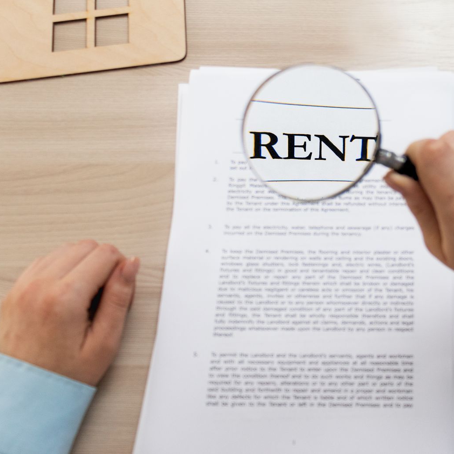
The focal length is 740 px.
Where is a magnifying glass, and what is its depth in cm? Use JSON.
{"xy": [315, 134], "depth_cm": 48.5}
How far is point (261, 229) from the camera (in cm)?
54.3
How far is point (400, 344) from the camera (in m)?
0.52
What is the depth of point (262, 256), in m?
0.54
